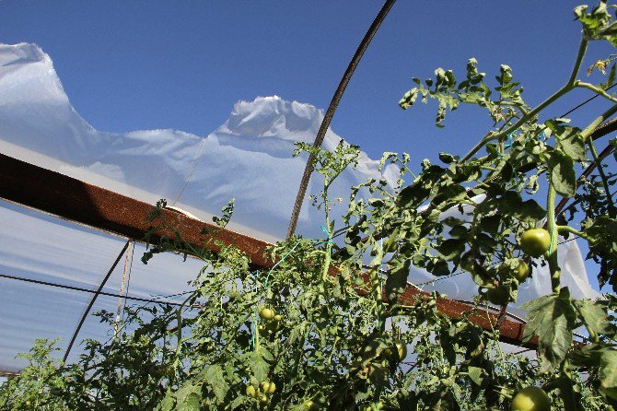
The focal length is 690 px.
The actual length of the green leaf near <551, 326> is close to 0.14 m.
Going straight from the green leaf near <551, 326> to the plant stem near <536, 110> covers 0.46 m.
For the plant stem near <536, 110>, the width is 0.01 m.
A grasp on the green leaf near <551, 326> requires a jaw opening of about 0.09 m.
